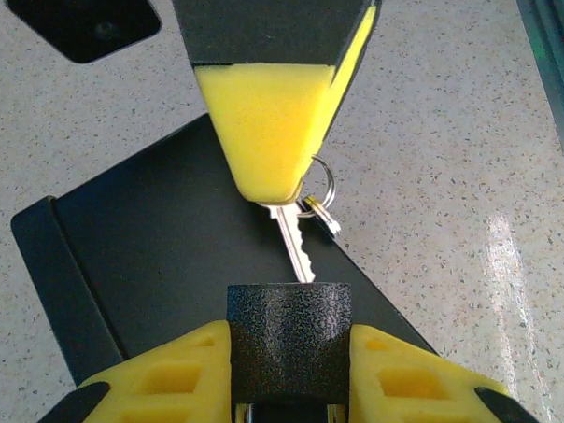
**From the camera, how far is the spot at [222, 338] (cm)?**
8.1 centimeters or so.

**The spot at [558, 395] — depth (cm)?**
It's about 23.6 centimeters away.

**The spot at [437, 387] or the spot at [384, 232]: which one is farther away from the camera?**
The farther one is the spot at [384, 232].

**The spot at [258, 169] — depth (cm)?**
I'd estimate 10.0 centimeters.

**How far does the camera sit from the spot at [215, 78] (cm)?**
I'd estimate 8.9 centimeters.

